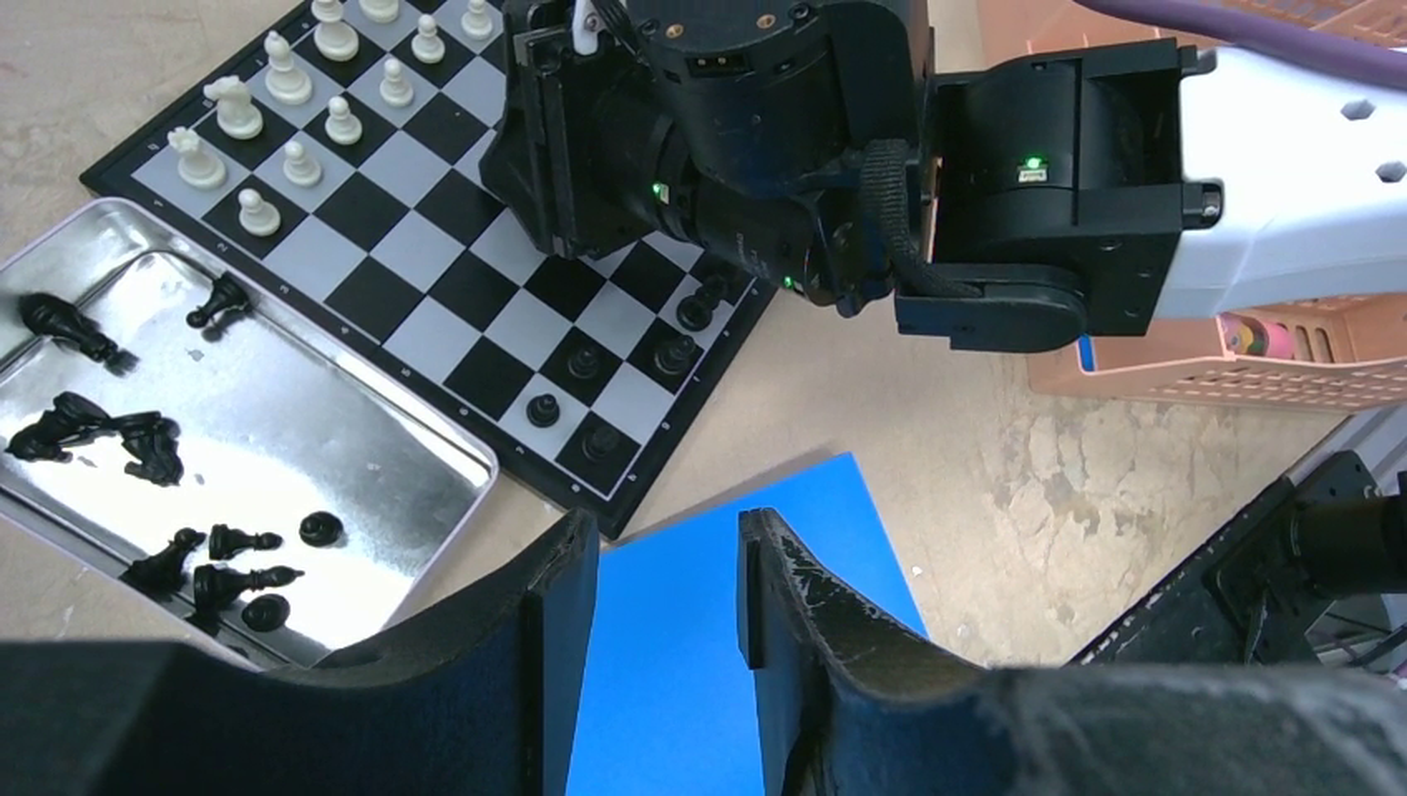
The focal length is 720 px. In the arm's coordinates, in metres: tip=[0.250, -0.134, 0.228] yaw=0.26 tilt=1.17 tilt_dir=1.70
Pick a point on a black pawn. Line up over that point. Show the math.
Black pawn: at (231, 539)
Going straight down, the gripper lands at: (560, 588)
Error right in the image ≈ -0.139 m
Error up in the image ≈ 0.015 m
Image right, in the arm's axes = (cos(yaw), sin(yaw)) = (cos(0.26), sin(0.26)) = (0.966, 0.257)
Image up, in the arm's axes = (-sin(yaw), cos(yaw)) = (-0.257, 0.966)
Move = error right · image right + error up · image up = -0.139 · (0.966, 0.257) + 0.015 · (-0.257, 0.966) = (-0.138, -0.021) m
New position = tip + move = (0.250, -0.134) + (-0.138, -0.021) = (0.112, -0.155) m
Length of the move = √((-0.138)² + (-0.021)²) = 0.140 m
Lined up to begin with (within 0.02 m)? 0.140 ≥ 0.02, so no
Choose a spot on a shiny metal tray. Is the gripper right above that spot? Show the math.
Shiny metal tray: at (309, 438)
Going straight down, the gripper lands at: (560, 588)
Error right in the image ≈ -0.118 m
Error up in the image ≈ 0.062 m
Image right, in the arm's axes = (cos(yaw), sin(yaw)) = (cos(0.26), sin(0.26)) = (0.966, 0.257)
Image up, in the arm's axes = (-sin(yaw), cos(yaw)) = (-0.257, 0.966)
Move = error right · image right + error up · image up = -0.118 · (0.966, 0.257) + 0.062 · (-0.257, 0.966) = (-0.130, 0.030) m
New position = tip + move = (0.250, -0.134) + (-0.130, 0.030) = (0.120, -0.104) m
Length of the move = √((-0.130)² + 0.030²) = 0.133 m
Lined up (within 0.02 m)? 0.133 ≥ 0.02, so no
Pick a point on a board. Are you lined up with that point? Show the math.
Board: at (397, 257)
Going straight down, the gripper lands at: (560, 588)
Error right in the image ≈ -0.090 m
Error up in the image ≈ 0.150 m
Image right, in the arm's axes = (cos(yaw), sin(yaw)) = (cos(0.26), sin(0.26)) = (0.966, 0.257)
Image up, in the arm's axes = (-sin(yaw), cos(yaw)) = (-0.257, 0.966)
Move = error right · image right + error up · image up = -0.090 · (0.966, 0.257) + 0.150 · (-0.257, 0.966) = (-0.125, 0.122) m
New position = tip + move = (0.250, -0.134) + (-0.125, 0.122) = (0.125, -0.012) m
Length of the move = √((-0.125)² + 0.122²) = 0.175 m
Lined up (within 0.02 m)? 0.175 ≥ 0.02, so no
